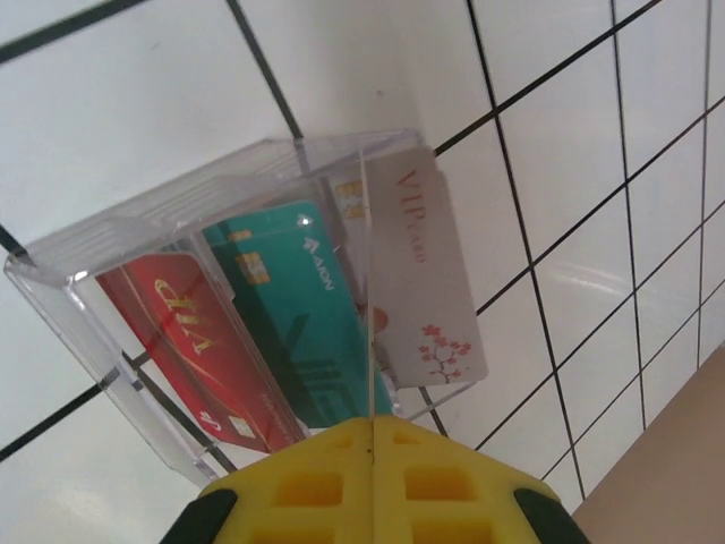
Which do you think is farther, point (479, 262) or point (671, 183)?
point (671, 183)

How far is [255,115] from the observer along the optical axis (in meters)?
0.163

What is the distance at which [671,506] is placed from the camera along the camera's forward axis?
44.3 cm

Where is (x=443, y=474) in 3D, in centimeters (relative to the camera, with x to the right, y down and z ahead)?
(1.3, 3.1, 7.0)

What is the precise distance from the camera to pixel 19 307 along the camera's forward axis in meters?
0.141

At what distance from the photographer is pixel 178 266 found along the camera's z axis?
0.389 feet

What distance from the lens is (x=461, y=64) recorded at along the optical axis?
0.668 ft

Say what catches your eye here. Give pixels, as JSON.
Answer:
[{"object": "clear box", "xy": [113, 261]}]

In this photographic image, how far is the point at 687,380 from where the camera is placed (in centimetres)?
48.2

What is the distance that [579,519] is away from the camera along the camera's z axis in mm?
452

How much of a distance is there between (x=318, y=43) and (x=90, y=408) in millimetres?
159

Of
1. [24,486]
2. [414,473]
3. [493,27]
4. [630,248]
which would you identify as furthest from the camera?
[630,248]

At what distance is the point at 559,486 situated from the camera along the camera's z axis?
0.390 m

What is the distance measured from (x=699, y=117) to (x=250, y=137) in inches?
13.42

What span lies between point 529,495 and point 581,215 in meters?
0.265

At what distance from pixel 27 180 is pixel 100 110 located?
0.030 m

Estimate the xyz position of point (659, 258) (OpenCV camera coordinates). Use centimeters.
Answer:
(24.4, -1.5, 36.3)

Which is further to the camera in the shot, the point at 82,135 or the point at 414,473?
the point at 82,135
